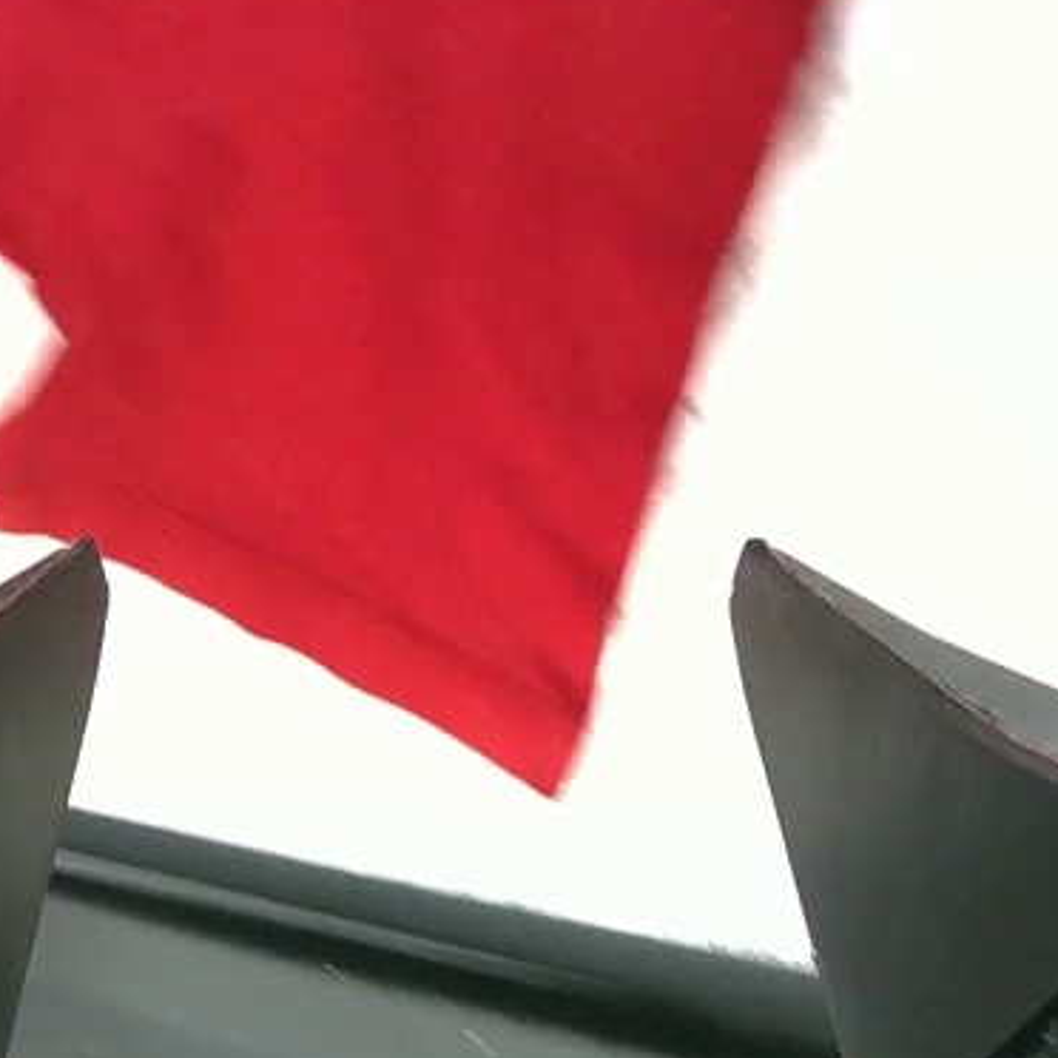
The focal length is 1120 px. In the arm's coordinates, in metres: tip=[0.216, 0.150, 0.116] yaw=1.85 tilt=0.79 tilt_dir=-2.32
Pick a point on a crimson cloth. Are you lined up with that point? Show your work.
Crimson cloth: at (351, 61)
Going straight down, the gripper lands at: (645, 419)
Gap right in the image ≈ -0.068 m
Gap up in the image ≈ 0.077 m
Image right, in the arm's axes = (cos(yaw), sin(yaw)) = (cos(1.85), sin(1.85)) = (-0.276, 0.961)
Image up, in the arm's axes = (-sin(yaw), cos(yaw)) = (-0.961, -0.276)
Move = gap right × image right + gap up × image up = -0.068 × (-0.276, 0.961) + 0.077 × (-0.961, -0.276) = (-0.055, -0.087) m
Goal = tip + move = (0.216, 0.150) + (-0.055, -0.087) = (0.161, 0.063) m
Distance to move = √((-0.055)² + (-0.087)²) = 0.103 m
Lined up (within 0.02 m)? 0.103 ≥ 0.02, so no
